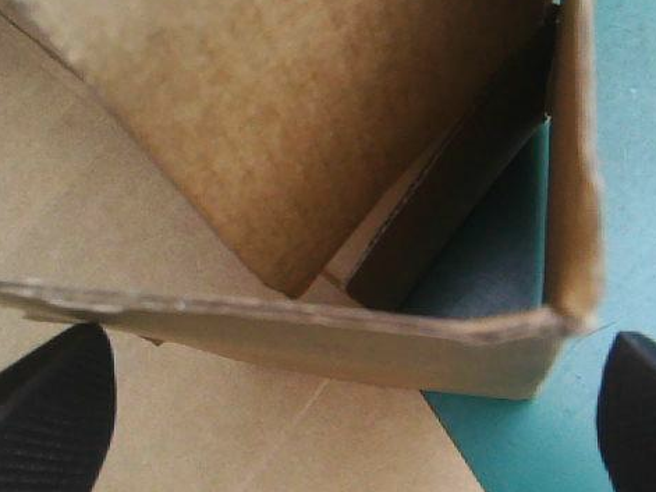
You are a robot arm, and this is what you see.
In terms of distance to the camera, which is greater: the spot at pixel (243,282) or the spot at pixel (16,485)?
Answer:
the spot at pixel (243,282)
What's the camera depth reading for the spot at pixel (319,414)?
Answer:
24.0 cm
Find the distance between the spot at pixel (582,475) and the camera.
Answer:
21.9 cm
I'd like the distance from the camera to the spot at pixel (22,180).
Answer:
28.7 cm
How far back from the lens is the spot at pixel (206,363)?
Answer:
25.2 cm
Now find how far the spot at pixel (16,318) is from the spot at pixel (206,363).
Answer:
8.0 cm
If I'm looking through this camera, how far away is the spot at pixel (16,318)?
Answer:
27.2 cm
